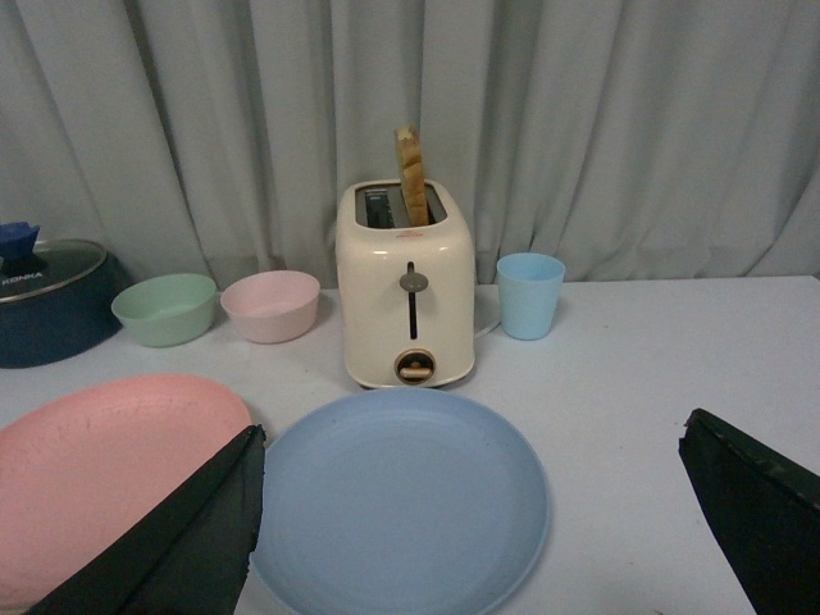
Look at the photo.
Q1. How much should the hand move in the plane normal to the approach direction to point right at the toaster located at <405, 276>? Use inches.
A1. The alignment correction needed for the toaster located at <405, 276> in the tool frame is 0.5 in to the left and 4.7 in down.

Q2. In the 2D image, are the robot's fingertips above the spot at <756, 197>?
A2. No.

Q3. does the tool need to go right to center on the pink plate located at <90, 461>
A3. no

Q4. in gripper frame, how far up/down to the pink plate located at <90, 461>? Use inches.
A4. The gripper's vertical error to the pink plate located at <90, 461>, expressed in its own frame, is 10.2 in down.

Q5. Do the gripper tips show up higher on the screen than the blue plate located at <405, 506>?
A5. Yes.

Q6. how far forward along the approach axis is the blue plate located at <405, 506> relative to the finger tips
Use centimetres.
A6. About 18.7 cm along the axis.

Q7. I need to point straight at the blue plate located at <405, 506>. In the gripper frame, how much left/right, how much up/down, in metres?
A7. Shift 0.012 m to the left and 0.253 m down.

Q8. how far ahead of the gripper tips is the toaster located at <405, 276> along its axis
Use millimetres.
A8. 315 mm more.

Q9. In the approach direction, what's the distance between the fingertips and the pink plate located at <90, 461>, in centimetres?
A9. Around 23.5 cm to go.

